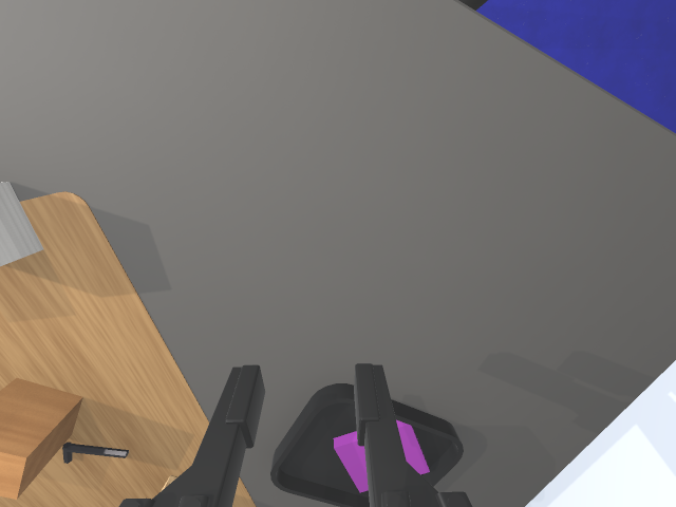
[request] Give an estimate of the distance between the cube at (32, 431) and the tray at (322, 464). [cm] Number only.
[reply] 19.0
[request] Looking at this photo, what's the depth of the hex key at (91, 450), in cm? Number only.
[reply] 20.7
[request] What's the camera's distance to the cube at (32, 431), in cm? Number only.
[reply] 16.6
